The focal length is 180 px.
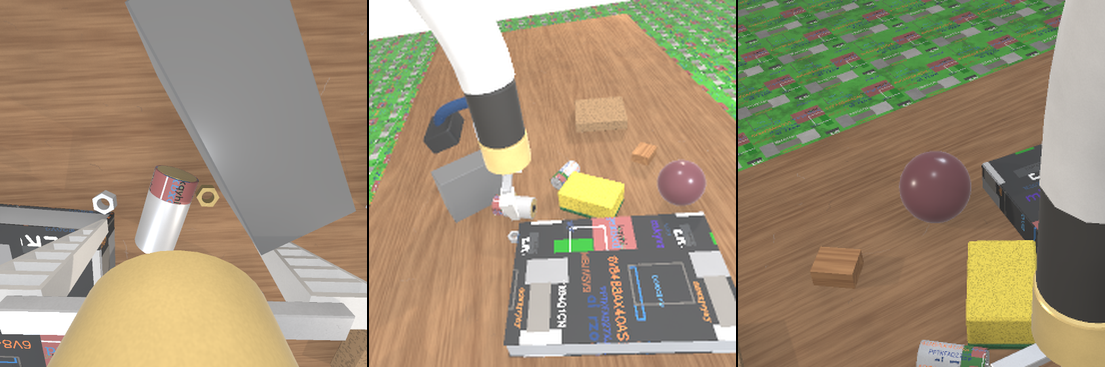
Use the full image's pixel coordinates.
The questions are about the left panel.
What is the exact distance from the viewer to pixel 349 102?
13.4cm

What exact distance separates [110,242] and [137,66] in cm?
13.8

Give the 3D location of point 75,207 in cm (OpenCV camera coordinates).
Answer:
(-9.2, 2.1, 15.5)

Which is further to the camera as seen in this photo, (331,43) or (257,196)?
(331,43)

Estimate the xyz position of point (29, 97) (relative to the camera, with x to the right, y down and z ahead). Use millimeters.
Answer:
(-109, -61, 129)

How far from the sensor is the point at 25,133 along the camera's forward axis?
0.447ft

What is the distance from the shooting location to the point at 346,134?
0.141 metres

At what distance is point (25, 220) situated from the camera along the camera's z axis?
0.446 ft

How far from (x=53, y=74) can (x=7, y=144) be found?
6.5cm

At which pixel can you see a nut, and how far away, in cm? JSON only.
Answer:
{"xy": [209, 201], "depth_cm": 15.1}

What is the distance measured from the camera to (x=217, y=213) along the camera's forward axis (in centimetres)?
16.0

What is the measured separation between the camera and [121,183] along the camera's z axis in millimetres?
150

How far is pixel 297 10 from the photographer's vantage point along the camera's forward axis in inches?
4.60

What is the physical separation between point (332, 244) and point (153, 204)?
175mm

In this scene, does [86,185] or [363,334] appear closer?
[86,185]

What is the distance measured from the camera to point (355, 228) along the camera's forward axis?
16.7cm

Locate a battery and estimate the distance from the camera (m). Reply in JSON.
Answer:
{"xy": [165, 209], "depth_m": 0.121}

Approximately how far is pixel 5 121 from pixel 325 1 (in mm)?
234

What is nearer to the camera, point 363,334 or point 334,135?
point 334,135

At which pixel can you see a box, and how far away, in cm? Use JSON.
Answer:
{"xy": [249, 110], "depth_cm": 6.0}
